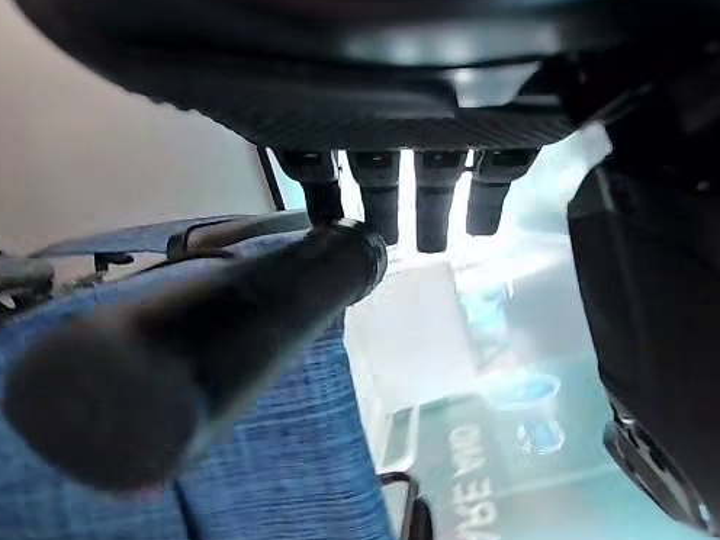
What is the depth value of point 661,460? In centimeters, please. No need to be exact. That's 6 cm.
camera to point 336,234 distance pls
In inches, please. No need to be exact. It's about 4 in away.
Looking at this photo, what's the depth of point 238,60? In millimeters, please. I'd say 56 mm.
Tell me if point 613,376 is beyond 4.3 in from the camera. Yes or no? No
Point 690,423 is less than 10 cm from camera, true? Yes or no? Yes
